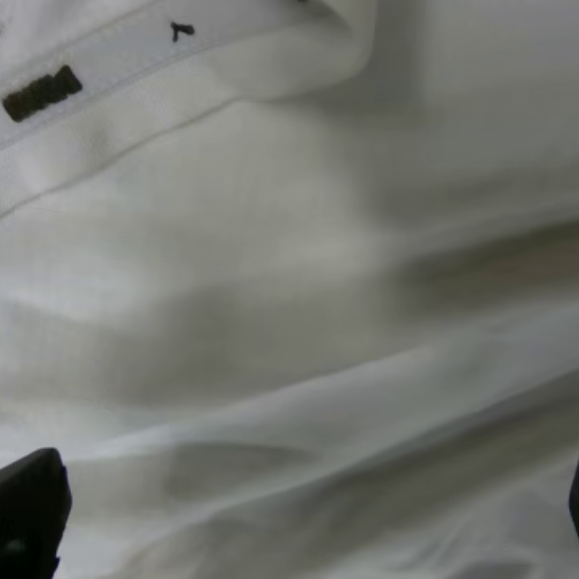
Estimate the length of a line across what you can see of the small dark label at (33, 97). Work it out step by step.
Physical span ~ 1.5 cm
Edge pixels: (7, 111), (76, 76)
Span in pixels = sqrt((76 - 7)**2 + (111 - 76)**2) = 77 px
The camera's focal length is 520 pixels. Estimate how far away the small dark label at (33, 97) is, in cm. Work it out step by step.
Distance = focal length * physical span / span in pixels = 520 * 1.5 / 77 = 10.1 cm
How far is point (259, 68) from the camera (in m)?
0.10
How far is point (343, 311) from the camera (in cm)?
12.9
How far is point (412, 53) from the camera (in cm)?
10.4
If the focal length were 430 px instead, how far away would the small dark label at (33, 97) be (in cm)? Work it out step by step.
Distance = focal length * physical span / span in pixels = 430 * 1.5 / 77 = 8.4 cm
